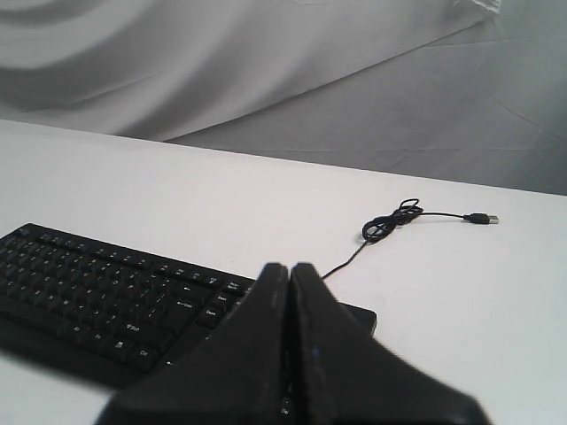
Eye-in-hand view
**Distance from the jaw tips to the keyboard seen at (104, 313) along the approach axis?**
about 23.1 centimetres

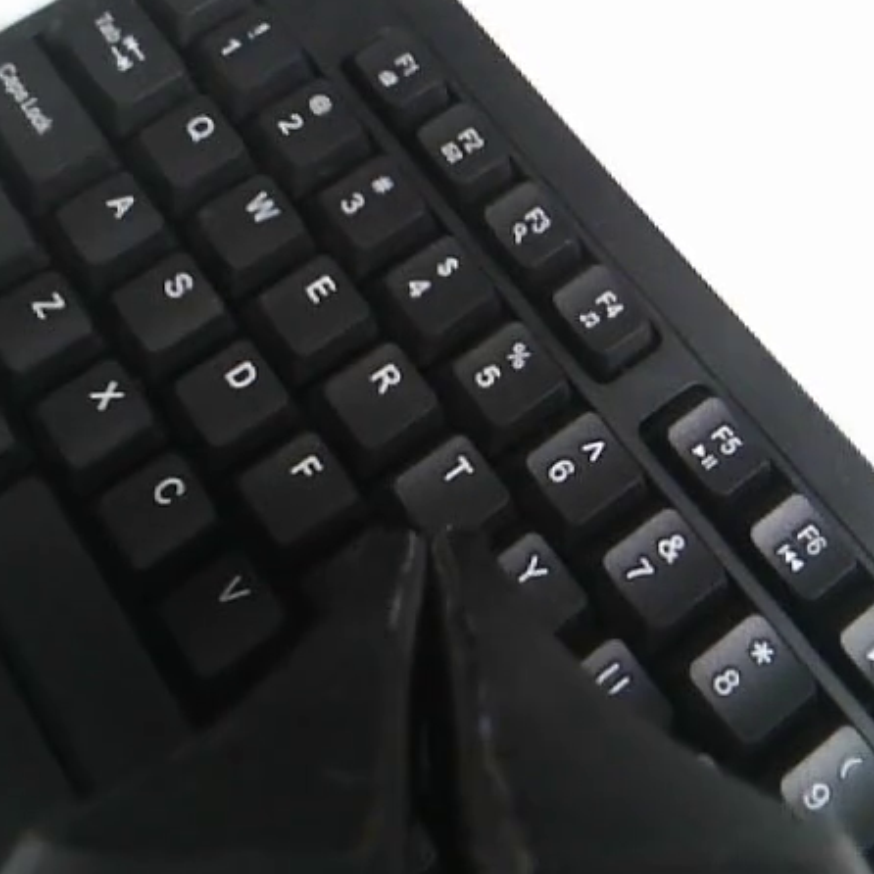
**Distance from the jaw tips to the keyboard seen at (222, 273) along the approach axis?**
about 5.6 centimetres

